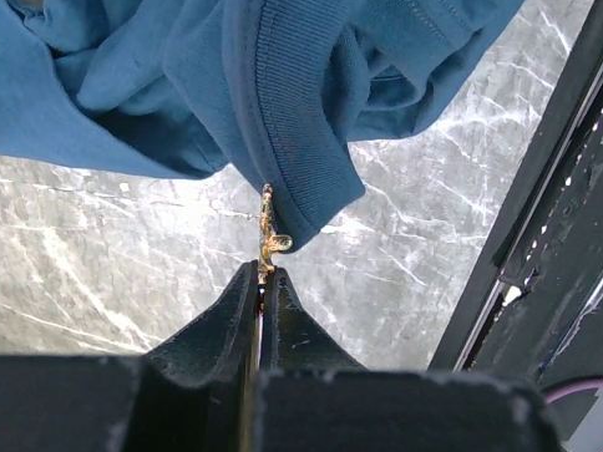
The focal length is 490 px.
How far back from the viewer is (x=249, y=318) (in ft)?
0.33

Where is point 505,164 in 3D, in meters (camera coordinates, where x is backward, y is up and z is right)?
(-0.320, 0.040, 0.132)

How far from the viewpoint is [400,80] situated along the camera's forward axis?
0.24m

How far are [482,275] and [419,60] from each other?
0.23 meters

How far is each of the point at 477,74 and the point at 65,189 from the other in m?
0.27

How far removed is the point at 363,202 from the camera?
33.2cm

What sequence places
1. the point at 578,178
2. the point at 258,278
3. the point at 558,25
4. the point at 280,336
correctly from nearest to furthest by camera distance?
the point at 280,336, the point at 258,278, the point at 558,25, the point at 578,178

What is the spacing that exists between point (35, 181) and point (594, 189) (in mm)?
374

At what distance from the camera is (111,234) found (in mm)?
341

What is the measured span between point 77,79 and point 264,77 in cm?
16.6

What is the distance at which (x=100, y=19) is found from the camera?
256 mm

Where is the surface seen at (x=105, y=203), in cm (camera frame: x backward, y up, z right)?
(-32.7, 1.5, -13.4)

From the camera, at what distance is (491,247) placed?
1.178 ft

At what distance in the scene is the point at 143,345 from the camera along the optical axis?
40.0 cm

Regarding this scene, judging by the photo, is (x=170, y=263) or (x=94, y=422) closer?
(x=94, y=422)

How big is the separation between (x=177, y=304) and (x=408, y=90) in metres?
0.24

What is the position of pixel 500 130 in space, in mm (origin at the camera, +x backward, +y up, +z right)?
(-307, 60, 124)

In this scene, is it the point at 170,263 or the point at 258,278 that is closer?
the point at 258,278

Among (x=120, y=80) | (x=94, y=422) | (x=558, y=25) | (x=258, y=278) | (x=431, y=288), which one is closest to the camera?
(x=94, y=422)

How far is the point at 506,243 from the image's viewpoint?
0.36m

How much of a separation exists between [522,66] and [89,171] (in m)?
0.28

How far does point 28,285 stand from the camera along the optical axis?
0.36m
